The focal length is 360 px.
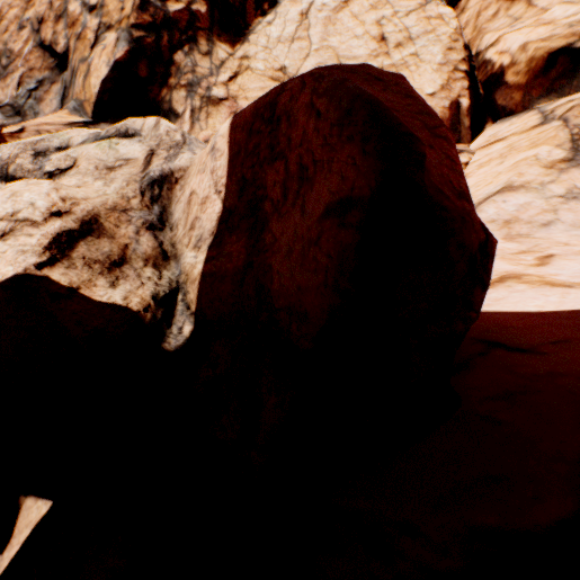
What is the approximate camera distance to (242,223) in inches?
169

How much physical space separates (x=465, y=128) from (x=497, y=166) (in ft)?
15.9

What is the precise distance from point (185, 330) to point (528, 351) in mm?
4152

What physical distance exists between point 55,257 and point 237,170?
2.43 m

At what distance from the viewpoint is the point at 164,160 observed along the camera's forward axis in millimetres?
5866

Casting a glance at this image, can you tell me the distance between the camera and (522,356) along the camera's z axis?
13.8ft

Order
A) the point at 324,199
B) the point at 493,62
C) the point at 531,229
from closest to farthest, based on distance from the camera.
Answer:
the point at 324,199
the point at 531,229
the point at 493,62

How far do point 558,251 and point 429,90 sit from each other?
33.9 feet

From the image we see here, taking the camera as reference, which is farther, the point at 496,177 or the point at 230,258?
the point at 496,177

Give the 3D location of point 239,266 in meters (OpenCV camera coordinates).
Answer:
(-0.58, -0.26, 4.02)

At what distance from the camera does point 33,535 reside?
3.93m

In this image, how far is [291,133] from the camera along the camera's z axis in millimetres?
3837

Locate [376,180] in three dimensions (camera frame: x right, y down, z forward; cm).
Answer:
(60, -77, 271)

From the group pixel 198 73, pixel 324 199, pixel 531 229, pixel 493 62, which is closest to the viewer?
pixel 324 199

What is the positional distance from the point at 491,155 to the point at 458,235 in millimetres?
11364

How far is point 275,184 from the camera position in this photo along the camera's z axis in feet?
13.0

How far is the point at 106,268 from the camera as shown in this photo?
4.59 m

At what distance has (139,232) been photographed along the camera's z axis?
5.15 meters

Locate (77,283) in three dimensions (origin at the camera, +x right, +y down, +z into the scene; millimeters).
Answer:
(-2580, -81, 4171)

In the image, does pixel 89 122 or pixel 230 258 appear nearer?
pixel 230 258

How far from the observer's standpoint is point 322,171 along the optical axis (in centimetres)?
324

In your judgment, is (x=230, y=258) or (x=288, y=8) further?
(x=288, y=8)

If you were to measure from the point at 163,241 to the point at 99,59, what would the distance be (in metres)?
13.6
